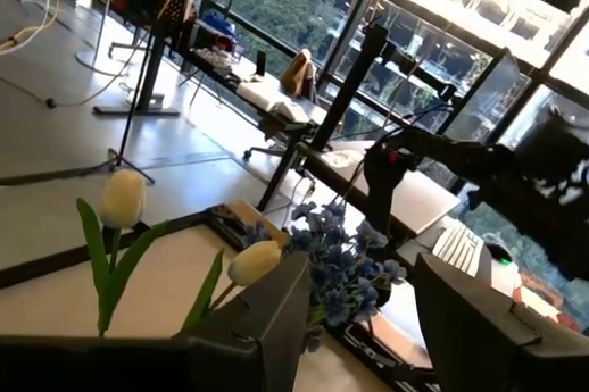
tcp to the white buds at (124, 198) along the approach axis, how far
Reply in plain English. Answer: In the pointing direction, the distance still to close between the jaws and the white buds at (124, 198) is 17 centimeters.
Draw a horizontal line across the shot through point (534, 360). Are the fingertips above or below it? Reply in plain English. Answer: In the shot, the fingertips are above point (534, 360).
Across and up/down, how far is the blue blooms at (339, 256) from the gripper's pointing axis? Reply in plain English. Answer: The sideways and vertical offset from the gripper's axis to the blue blooms at (339, 256) is 1 centimeter to the right and 13 centimeters down.
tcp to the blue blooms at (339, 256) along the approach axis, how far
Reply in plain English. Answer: In the pointing direction, the distance still to close between the jaws and the blue blooms at (339, 256) is 27 centimeters.
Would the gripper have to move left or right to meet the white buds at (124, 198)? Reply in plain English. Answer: The white buds at (124, 198) is positioned to the gripper's left.
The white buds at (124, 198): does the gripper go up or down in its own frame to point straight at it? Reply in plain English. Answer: In gripper coordinates, pointing straight at the white buds at (124, 198) requires the gripper to move down.
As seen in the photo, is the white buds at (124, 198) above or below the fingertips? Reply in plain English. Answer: The white buds at (124, 198) appears above the fingertips in the photo.
